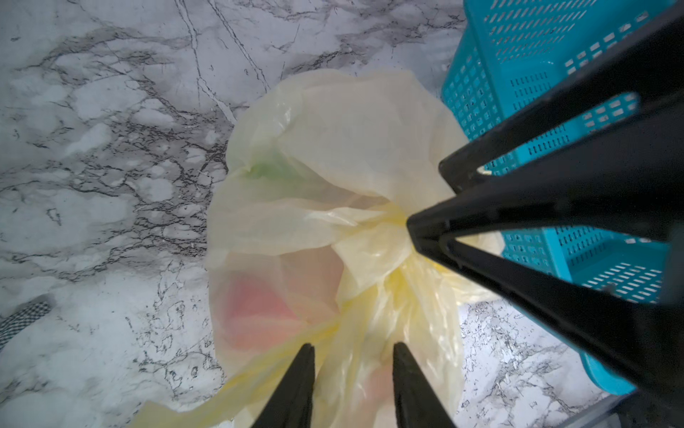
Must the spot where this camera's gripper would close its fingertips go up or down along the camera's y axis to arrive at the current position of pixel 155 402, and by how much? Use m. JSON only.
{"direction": "down", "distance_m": 0.102}

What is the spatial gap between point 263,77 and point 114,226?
0.194 m

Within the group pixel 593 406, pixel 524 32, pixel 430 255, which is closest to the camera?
pixel 430 255

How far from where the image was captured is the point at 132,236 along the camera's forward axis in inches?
8.59

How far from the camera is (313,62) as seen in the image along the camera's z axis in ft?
0.878

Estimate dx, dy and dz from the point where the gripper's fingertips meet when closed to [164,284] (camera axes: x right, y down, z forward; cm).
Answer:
(-17.1, 0.7, 12.5)

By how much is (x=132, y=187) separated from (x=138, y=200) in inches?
0.50

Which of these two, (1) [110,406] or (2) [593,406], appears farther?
(2) [593,406]

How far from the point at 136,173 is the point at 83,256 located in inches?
3.12

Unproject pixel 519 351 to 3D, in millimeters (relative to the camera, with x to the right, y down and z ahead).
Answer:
(208, 153, 293)

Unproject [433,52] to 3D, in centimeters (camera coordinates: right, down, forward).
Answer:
(10.5, -19.6, 30.2)

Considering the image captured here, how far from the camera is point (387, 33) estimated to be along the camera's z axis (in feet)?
0.956

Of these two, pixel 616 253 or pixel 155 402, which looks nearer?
pixel 155 402

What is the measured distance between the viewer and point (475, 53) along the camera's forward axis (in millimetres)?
203

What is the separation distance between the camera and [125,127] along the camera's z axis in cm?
22.4

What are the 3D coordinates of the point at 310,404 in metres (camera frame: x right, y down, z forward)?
(-0.014, 0.059, 0.081)

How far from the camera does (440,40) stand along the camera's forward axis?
30.7 cm

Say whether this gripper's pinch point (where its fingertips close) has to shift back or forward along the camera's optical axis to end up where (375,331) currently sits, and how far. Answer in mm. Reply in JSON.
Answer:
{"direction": "forward", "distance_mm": 18}

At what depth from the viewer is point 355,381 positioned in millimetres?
104

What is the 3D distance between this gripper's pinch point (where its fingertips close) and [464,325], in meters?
0.239

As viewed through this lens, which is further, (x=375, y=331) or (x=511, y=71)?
(x=511, y=71)

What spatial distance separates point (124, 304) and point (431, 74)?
39.7cm

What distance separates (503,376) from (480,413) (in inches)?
1.90

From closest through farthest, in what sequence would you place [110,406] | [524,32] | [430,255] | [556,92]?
[556,92] → [430,255] → [110,406] → [524,32]

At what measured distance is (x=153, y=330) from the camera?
0.216 meters

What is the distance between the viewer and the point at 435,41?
0.304 metres

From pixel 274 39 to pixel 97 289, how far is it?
11.14 inches
